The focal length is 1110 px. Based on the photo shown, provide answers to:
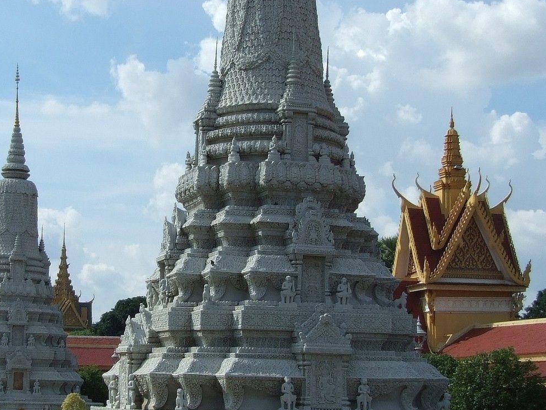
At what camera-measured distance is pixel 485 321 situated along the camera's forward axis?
45885 mm

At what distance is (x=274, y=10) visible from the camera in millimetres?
31108

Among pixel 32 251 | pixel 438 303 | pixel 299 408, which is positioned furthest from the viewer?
pixel 32 251

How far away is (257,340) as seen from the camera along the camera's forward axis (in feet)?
89.5

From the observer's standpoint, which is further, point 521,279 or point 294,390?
point 521,279

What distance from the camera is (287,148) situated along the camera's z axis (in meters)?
29.7

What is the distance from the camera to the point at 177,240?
31.3 metres

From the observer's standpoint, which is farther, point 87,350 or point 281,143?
point 87,350

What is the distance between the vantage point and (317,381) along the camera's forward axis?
26.7 metres

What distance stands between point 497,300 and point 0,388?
2233 cm

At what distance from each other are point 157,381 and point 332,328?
4.56 m

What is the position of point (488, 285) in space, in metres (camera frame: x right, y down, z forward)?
(8.68, 3.28, 45.84)

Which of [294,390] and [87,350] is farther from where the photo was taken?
[87,350]

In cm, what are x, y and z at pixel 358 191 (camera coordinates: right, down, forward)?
(236, -38, 3112)

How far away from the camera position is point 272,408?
26.8 meters

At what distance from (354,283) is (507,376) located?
7669 mm

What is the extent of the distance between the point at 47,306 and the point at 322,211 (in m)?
27.2

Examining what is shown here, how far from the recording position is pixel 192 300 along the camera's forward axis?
2912 centimetres

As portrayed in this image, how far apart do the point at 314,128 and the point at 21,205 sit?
27.4 m

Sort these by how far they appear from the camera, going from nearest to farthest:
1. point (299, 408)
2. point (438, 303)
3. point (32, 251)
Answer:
1. point (299, 408)
2. point (438, 303)
3. point (32, 251)

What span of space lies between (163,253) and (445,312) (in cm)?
1749

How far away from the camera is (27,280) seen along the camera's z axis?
53032 mm

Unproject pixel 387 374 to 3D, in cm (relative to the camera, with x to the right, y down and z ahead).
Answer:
(281, 418, 2768)
